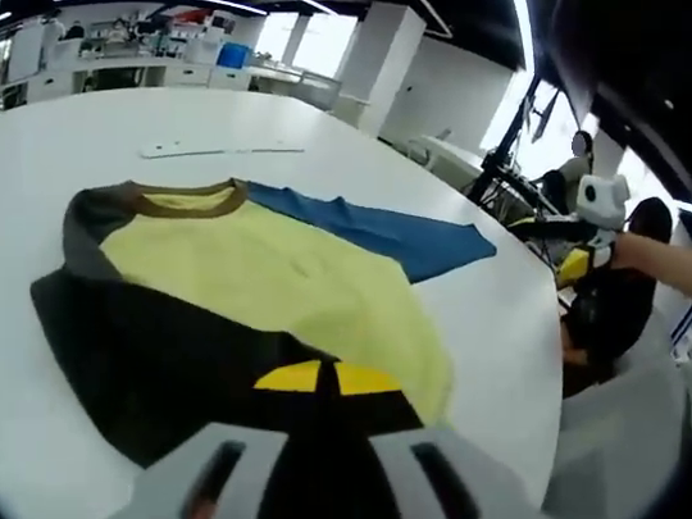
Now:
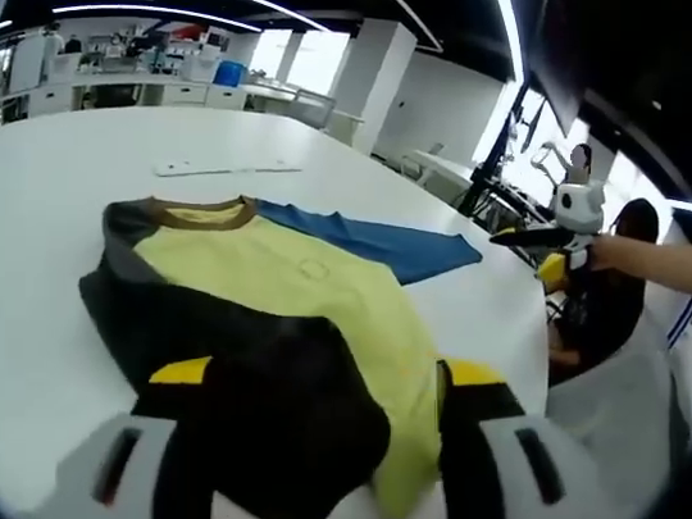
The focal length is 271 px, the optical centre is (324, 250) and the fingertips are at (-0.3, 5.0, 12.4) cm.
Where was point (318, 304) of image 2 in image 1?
[312, 306]
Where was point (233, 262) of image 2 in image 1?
[216, 256]
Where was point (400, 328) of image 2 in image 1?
[407, 334]
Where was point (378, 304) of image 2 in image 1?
[382, 305]
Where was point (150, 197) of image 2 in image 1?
[128, 182]
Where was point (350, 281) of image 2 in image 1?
[351, 278]
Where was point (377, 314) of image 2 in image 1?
[380, 317]
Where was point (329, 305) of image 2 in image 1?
[325, 307]
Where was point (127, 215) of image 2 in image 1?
[98, 204]
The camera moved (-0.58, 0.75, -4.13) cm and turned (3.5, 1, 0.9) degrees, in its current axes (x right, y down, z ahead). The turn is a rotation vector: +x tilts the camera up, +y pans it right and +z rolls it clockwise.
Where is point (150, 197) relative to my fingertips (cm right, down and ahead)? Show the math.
Same point in image 1: (128, 182)
Lens distortion: too large to triangulate
Depth by eye ~ 25.6 cm
Right of the camera ~ -19.6 cm
Down from the camera ~ -5.9 cm
From the fingertips = (right, down, depth) - fingertips = (-19.6, -5.9, 25.6) - (-0.3, 5.0, 12.4) = (-19.3, -10.9, 13.2) cm
Is that point where the fingertips would close? no
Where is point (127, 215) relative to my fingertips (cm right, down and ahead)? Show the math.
Same point in image 1: (98, 204)
Lens distortion: too large to triangulate
Depth by eye ~ 21.3 cm
Right of the camera ~ -19.3 cm
Down from the camera ~ -3.4 cm
From the fingertips = (right, down, depth) - fingertips = (-19.3, -3.4, 21.3) - (-0.3, 5.0, 12.4) = (-19.0, -8.4, 8.9) cm
Is that point where the fingertips would close? no
